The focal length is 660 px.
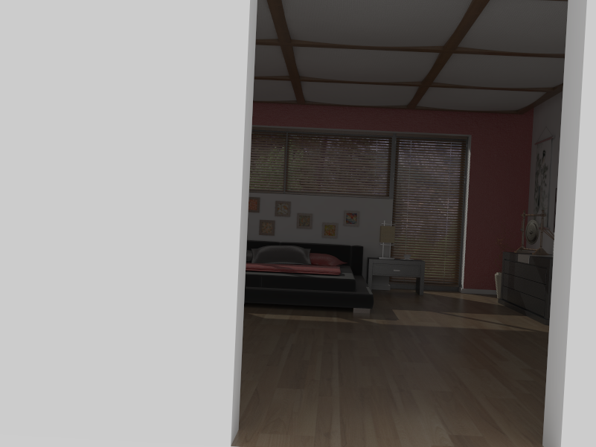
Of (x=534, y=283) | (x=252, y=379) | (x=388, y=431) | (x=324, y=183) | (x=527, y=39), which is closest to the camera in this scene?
(x=388, y=431)

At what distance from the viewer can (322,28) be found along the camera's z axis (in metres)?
5.14

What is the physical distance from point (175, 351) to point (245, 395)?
81 cm

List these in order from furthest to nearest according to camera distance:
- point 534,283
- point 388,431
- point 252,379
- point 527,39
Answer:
1. point 534,283
2. point 527,39
3. point 252,379
4. point 388,431

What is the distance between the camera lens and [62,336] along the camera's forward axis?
2.44 metres

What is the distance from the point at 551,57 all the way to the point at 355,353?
3251mm

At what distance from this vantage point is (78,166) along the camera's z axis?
7.98ft

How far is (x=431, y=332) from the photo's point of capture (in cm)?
526

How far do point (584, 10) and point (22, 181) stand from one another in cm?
212

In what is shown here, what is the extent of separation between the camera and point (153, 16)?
242cm

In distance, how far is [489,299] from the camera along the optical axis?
316 inches

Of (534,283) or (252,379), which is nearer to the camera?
(252,379)

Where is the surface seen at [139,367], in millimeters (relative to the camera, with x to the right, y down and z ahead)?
(-578, 525, 2420)

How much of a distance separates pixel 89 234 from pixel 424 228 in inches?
272

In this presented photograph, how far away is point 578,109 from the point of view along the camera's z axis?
7.73 feet

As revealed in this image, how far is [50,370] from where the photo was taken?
244 centimetres

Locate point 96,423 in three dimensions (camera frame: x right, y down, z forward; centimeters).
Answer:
(-74, 73, 243)

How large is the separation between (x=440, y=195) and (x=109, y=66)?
22.8ft

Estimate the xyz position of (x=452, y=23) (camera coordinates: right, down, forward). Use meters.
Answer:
(1.14, -1.48, 4.90)

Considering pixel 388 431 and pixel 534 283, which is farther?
pixel 534 283

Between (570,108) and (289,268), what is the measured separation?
457cm

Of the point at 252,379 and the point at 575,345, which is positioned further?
the point at 252,379

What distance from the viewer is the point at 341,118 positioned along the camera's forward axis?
345 inches
